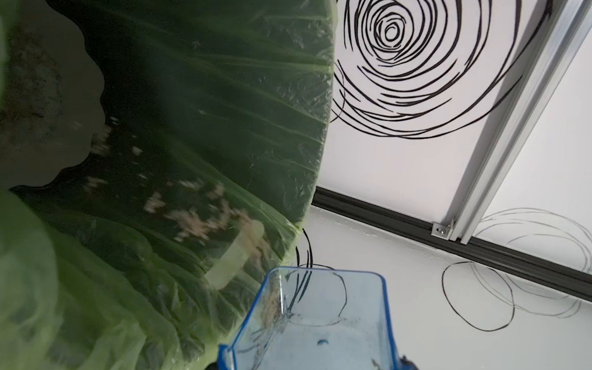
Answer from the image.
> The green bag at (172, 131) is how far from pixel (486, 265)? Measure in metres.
Around 0.545 m, point to point.
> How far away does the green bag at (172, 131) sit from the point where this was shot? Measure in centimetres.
Maybe 25.8 cm.
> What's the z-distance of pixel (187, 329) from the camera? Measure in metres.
That's 0.138 m.
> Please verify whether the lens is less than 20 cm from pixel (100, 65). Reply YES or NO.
NO
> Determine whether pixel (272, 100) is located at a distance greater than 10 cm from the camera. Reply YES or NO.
YES
